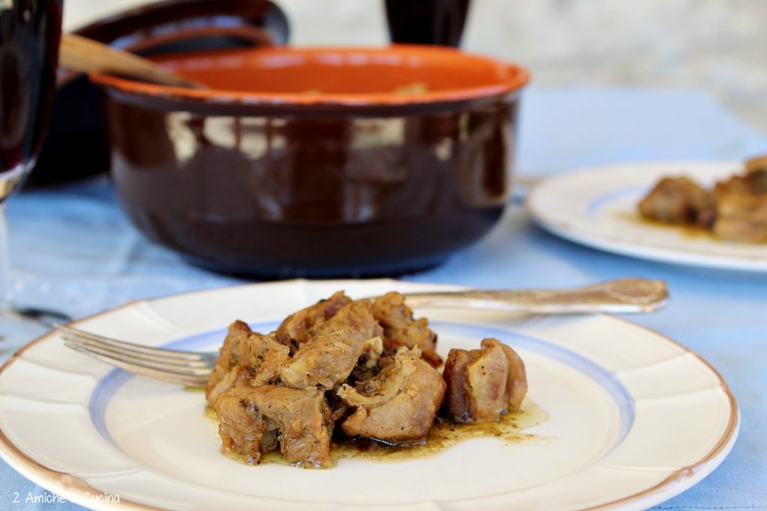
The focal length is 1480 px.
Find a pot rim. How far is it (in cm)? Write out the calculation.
Pixel: (328, 99)
Edge pixels: (92, 81), (528, 75)
Span in pixels = √((528 − 92)² + (81 − 75)²) = 436 px
True span ≈ 20.6 cm
Distance from the camera = focal length × true span ÷ span in pixels = 1480 × 20.6 ÷ 436 = 69.9 cm
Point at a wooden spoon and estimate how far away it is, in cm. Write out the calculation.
Pixel: (114, 63)
Edge pixels: (61, 47), (204, 87)
Span in pixels = √((204 − 61)² + (87 − 47)²) = 148 px
True span ≈ 7.3 cm
Distance from the camera = focal length × true span ÷ span in pixels = 1480 × 7.3 ÷ 148 = 73.0 cm
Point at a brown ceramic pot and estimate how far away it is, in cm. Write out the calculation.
Pixel: (318, 156)
Edge pixels: (113, 165), (511, 150)
Span in pixels = √((511 − 113)² + (165 − 150)²) = 398 px
True span ≈ 19.1 cm
Distance from the camera = focal length × true span ÷ span in pixels = 1480 × 19.1 ÷ 398 = 71.0 cm
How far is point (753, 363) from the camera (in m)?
0.642
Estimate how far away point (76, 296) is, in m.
0.725
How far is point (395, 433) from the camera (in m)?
0.542
